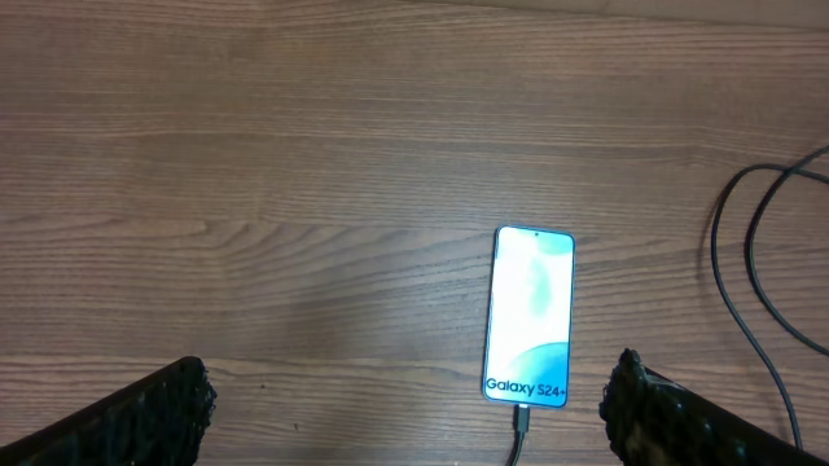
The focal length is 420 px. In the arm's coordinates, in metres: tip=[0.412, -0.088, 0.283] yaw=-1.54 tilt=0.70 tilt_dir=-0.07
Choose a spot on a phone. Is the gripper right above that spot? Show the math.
Phone: pixel (534, 264)
Spot straight below the gripper: (386, 348)
Gap right in the image ≈ 0.135 m
Gap up in the image ≈ 0.077 m
Image right, in the arm's axes = (cos(yaw), sin(yaw)) = (cos(-1.54), sin(-1.54)) = (0.031, -1.000)
Image up, in the arm's axes = (-sin(yaw), cos(yaw)) = (1.000, 0.031)
Move = gap right × image right + gap up × image up = 0.135 × (0.031, -1.000) + 0.077 × (1.000, 0.031) = (0.081, -0.133) m
Goal = tip + move = (0.412, -0.088) + (0.081, -0.133) = (0.493, -0.221) m
Length of the move = √(0.081² + (-0.133)²) = 0.156 m
Lined up (within 0.02 m)? 0.156 ≥ 0.02, so no
